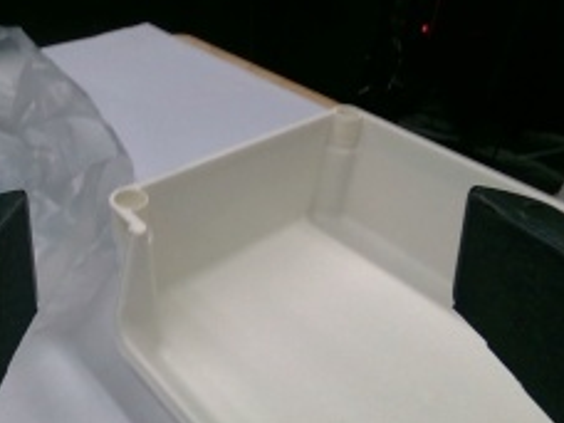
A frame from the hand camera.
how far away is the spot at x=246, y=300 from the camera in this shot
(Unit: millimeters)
324 mm
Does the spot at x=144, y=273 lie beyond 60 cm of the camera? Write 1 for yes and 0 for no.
0
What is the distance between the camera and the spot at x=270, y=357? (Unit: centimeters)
29.6 cm
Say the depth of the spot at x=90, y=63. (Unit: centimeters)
56.9 cm
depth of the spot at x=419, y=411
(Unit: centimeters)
28.7 cm
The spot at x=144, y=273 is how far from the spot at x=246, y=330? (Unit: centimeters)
7.9 cm
